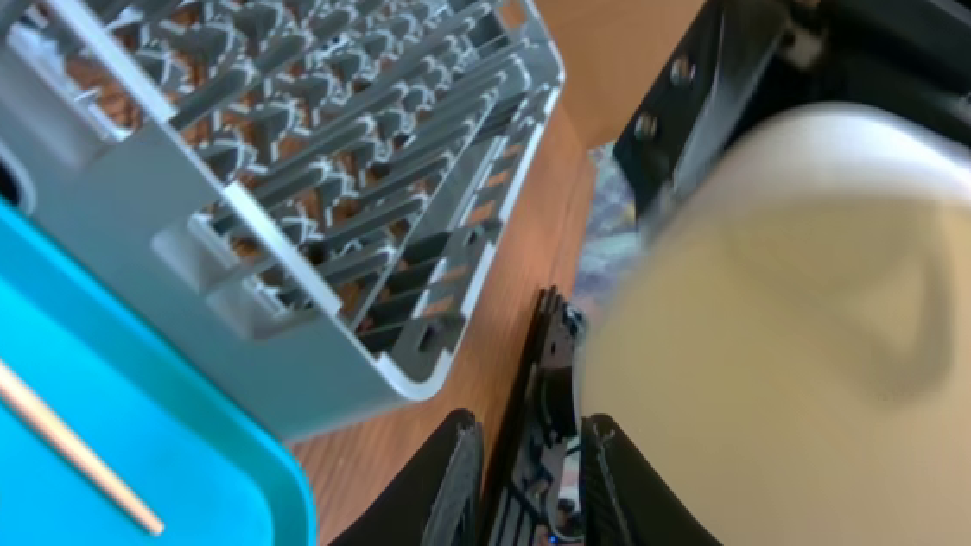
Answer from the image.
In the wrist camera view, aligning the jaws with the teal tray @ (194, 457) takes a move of 15.9 cm to the left and 13.7 cm down.
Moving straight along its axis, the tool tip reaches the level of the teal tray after 11.8 cm.
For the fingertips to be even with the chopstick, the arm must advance 9.1 cm.
